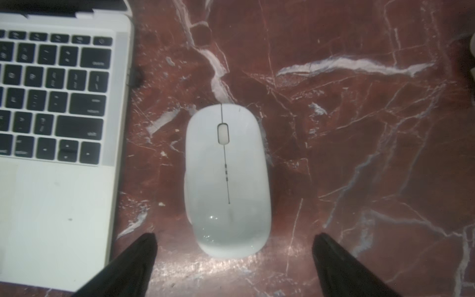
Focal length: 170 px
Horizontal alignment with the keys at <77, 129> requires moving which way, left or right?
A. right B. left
B
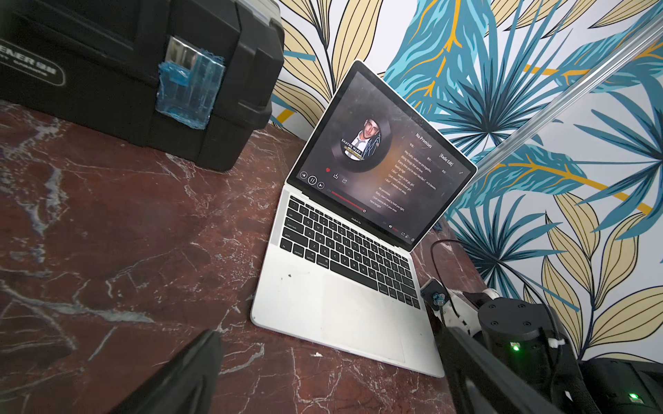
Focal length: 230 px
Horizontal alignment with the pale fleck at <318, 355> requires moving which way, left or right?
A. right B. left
B
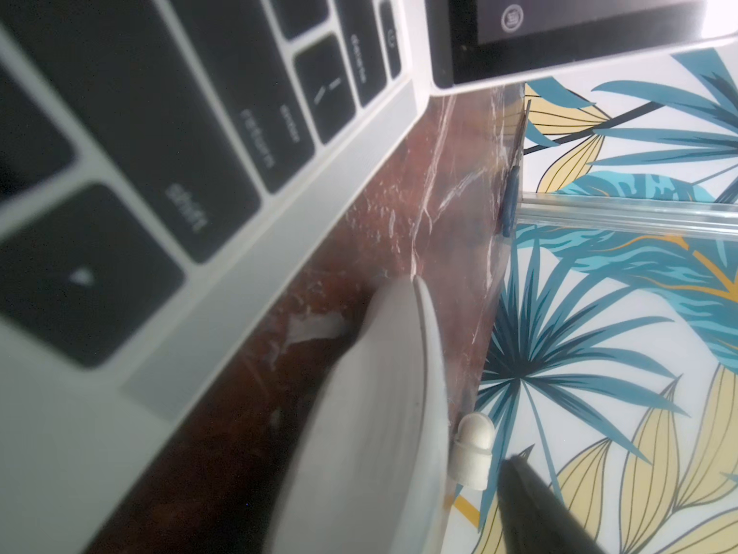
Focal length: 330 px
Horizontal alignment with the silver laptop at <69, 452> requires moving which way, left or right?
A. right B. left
B
